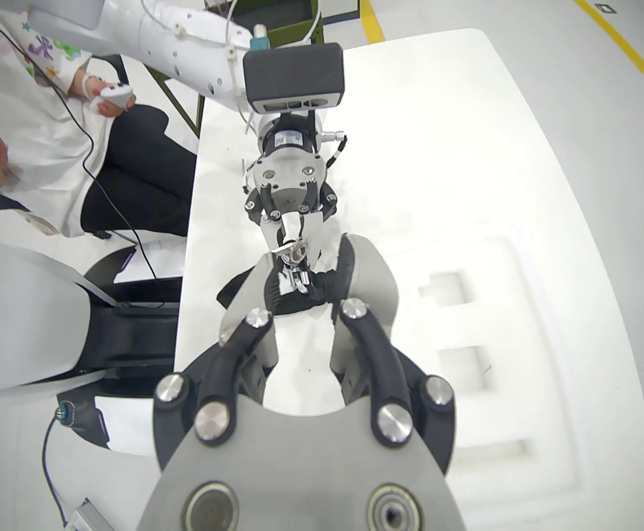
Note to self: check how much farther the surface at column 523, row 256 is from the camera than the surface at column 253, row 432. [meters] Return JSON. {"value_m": 0.206}
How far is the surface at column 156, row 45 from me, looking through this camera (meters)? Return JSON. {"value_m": 0.261}
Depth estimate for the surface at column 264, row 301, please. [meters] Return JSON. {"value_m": 0.096}
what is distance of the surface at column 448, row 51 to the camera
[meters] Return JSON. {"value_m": 0.439}
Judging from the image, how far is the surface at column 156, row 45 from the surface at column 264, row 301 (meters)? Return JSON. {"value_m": 0.352}
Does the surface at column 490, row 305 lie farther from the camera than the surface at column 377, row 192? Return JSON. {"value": false}
